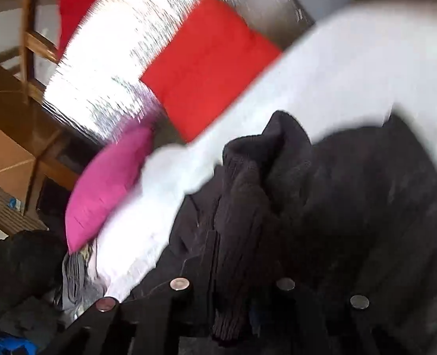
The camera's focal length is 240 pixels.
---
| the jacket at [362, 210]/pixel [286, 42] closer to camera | the jacket at [362, 210] |
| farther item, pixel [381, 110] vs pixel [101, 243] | pixel [101, 243] |
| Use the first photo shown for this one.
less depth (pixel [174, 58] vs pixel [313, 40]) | pixel [313, 40] |
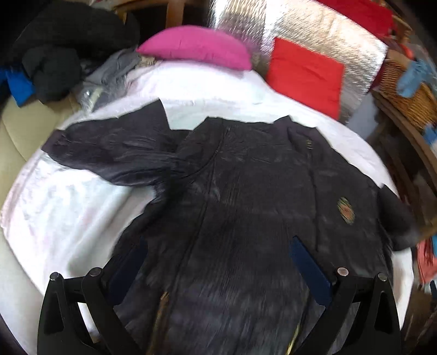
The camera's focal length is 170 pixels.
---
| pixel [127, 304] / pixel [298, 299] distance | 20.1 centimetres |
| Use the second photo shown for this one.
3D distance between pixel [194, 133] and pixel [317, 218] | 25.1 centimetres |
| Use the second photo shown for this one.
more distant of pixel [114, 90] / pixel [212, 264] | pixel [114, 90] |
